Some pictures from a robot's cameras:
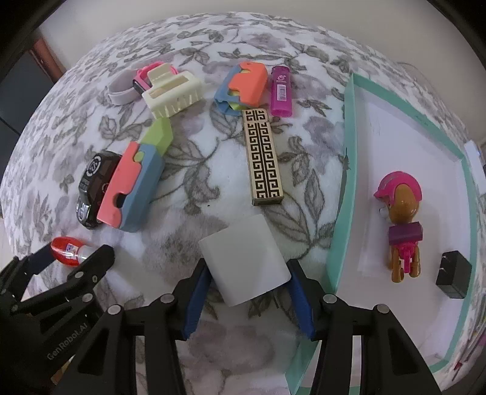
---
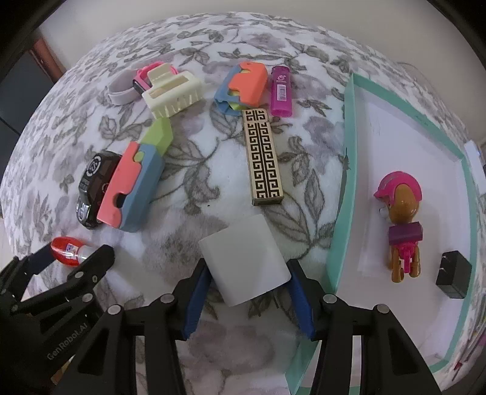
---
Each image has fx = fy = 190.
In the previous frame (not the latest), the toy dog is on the right.
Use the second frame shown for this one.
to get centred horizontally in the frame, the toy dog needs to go left.
